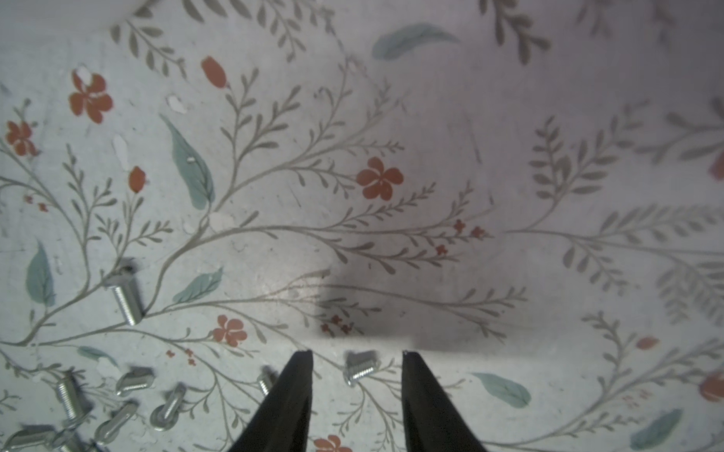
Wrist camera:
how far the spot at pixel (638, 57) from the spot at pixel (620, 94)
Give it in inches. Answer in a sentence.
The estimated distance from the spot at pixel (620, 94) to the spot at pixel (638, 57) is 0.4 in.

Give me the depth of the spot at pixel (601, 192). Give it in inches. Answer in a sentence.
The spot at pixel (601, 192) sits 3.3 in from the camera.

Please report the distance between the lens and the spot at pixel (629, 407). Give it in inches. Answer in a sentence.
The z-distance from the camera to the spot at pixel (629, 407) is 4.2 in.

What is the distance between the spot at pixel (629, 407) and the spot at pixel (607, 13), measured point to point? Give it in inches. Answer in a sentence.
The distance separating the spot at pixel (629, 407) and the spot at pixel (607, 13) is roughly 5.2 in.

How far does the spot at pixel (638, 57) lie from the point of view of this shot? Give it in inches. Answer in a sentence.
The distance from the camera to the spot at pixel (638, 57) is 2.9 in.

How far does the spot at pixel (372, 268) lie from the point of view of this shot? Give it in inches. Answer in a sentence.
The range from the camera to the spot at pixel (372, 268) is 3.9 in.

